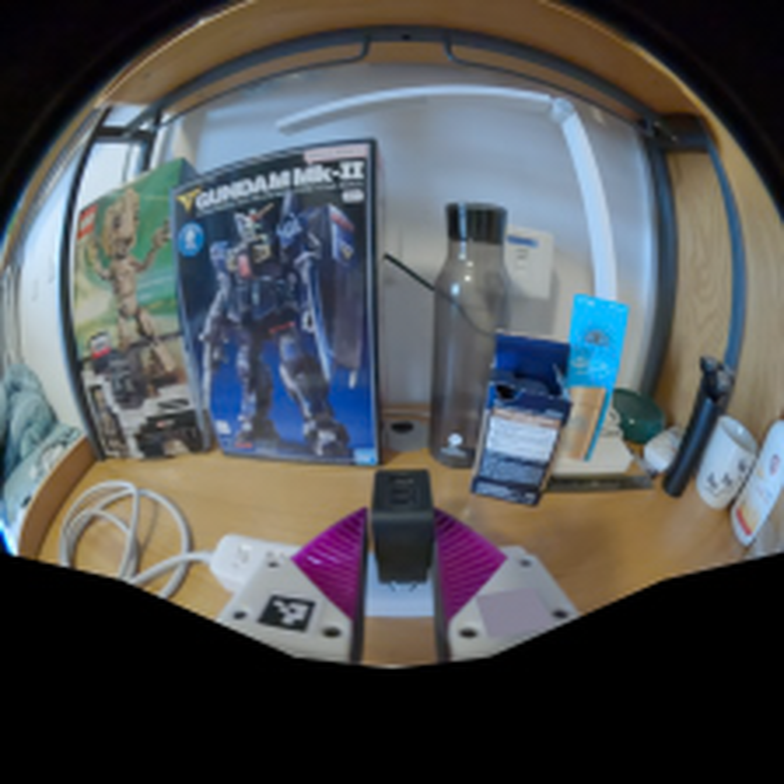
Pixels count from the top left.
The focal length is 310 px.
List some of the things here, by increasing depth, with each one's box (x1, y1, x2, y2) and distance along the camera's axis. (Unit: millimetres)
1. white power strip: [210, 536, 298, 595]; 171 mm
2. Gundam model kit box: [172, 140, 378, 466]; 209 mm
3. dark blue box: [472, 332, 570, 504]; 216 mm
4. gray water bottle: [430, 203, 508, 469]; 237 mm

